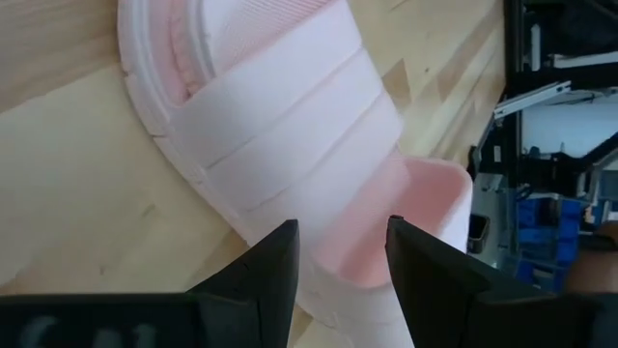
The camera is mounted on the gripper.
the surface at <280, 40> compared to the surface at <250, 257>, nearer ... The surface at <250, 257>.
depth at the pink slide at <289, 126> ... 12 centimeters.
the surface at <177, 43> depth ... 11 centimeters.
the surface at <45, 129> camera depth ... 10 centimeters.
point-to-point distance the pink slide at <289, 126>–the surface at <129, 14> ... 7 centimeters.
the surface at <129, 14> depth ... 10 centimeters.
